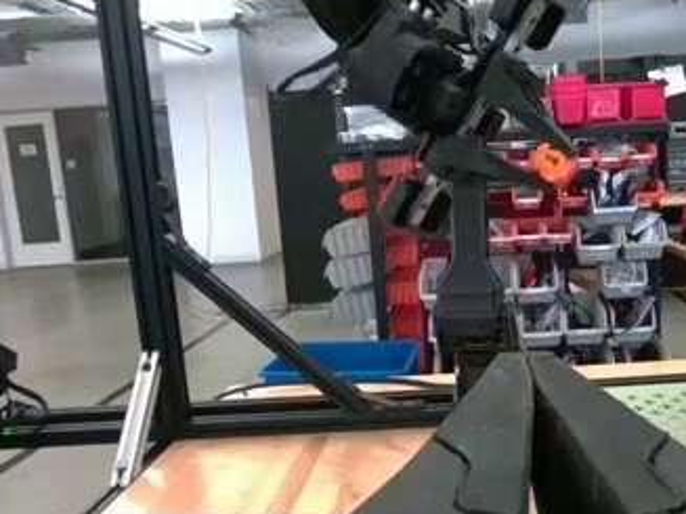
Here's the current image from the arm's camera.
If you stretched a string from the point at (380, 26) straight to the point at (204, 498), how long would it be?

0.47 m

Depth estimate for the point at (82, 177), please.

5.83 m

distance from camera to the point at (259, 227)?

5.62 m

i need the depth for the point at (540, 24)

0.43 m

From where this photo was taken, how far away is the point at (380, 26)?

0.45 m

